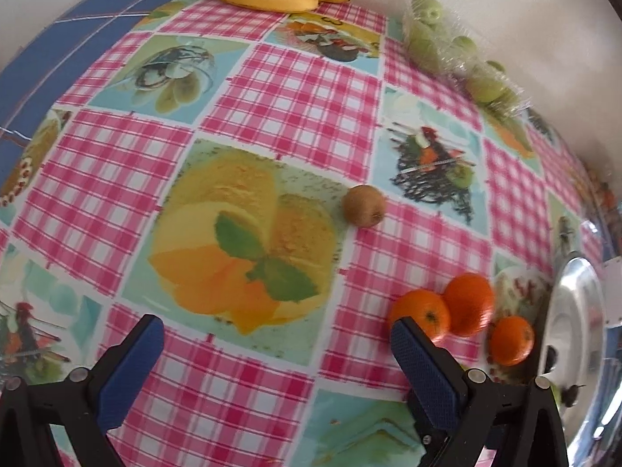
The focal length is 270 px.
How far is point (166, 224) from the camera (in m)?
0.15
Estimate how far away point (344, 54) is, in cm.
21.9
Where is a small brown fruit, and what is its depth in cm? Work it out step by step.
Location: (362, 203)
Endpoints: (364, 185), (364, 227)
Span in pixels = 227 - 185 = 42 px
True span ~ 2.4 cm
Depth = focal length * true span / span in pixels = 270 * 2.4 / 42 = 15.4 cm
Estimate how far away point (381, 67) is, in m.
0.22
